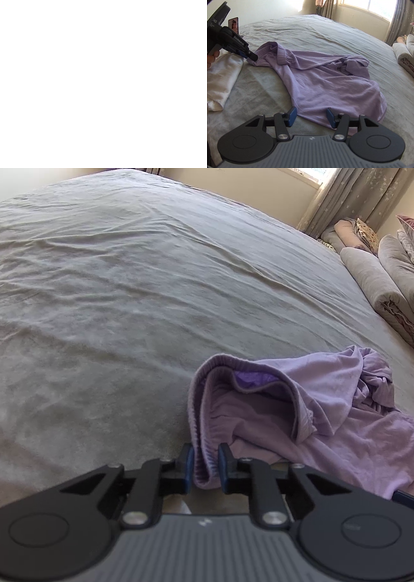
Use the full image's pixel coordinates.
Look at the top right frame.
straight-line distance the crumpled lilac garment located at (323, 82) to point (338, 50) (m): 0.234
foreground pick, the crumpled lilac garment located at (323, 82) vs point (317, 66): crumpled lilac garment located at (323, 82)
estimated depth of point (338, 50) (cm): 38.2
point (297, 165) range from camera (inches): 1.4
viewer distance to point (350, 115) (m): 0.157
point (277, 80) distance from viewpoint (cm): 21.3
